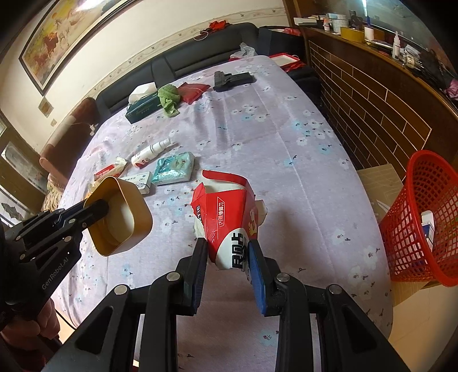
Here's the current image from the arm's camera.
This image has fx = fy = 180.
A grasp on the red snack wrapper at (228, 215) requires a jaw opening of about 5 centimeters.
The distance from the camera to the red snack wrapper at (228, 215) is 11 centimeters.
